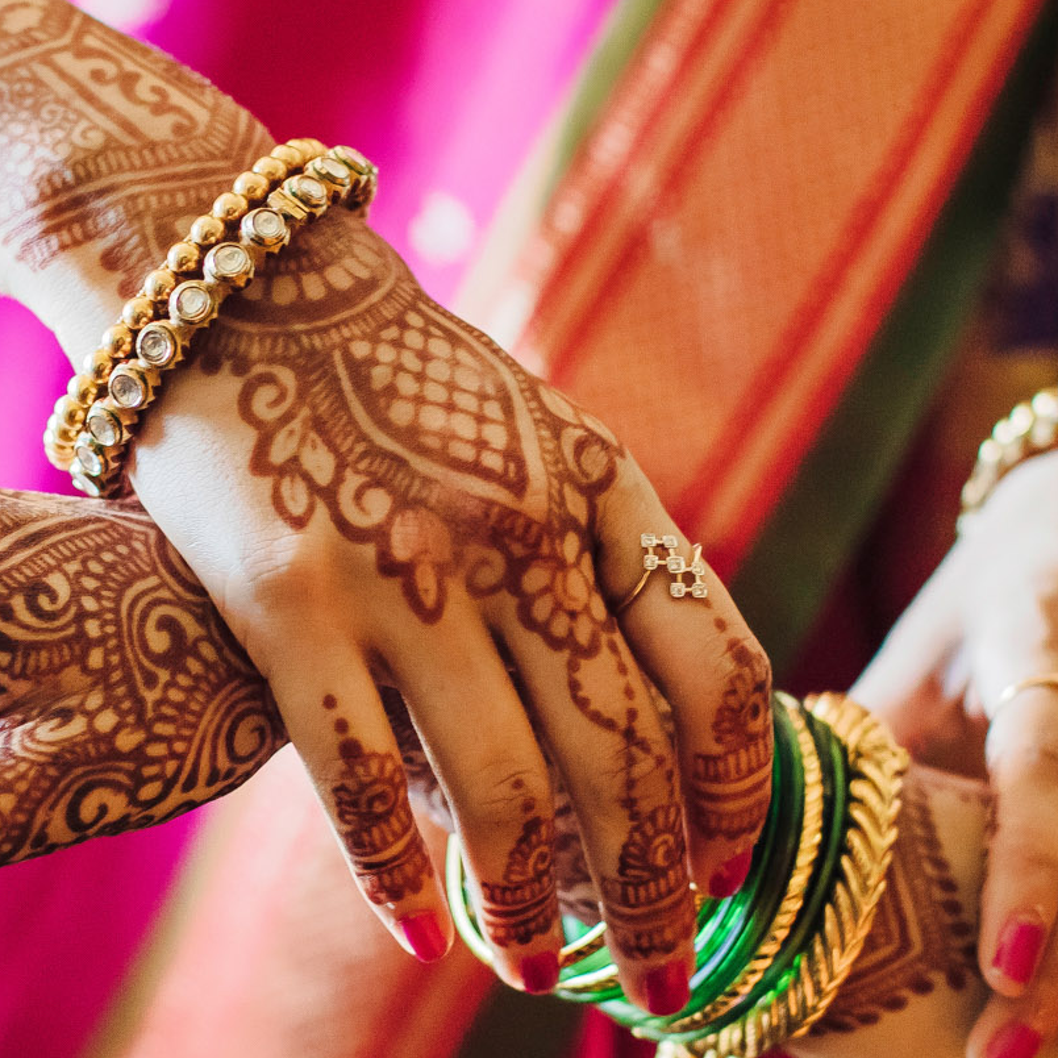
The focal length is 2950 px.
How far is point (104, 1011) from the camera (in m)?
0.681
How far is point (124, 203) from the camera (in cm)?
49.1
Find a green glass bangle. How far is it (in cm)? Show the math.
Pixel: (745, 900)
Edges: (677, 1036), (807, 738)
Span in the image = √((807 - 677)² + (1036 - 738)²) = 325 px
Real span ≈ 6.0 cm
Depth = focal length · real span / span in the image = 2950 · 6.0 / 325 = 54.5 cm
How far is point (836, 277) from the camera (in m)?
0.673
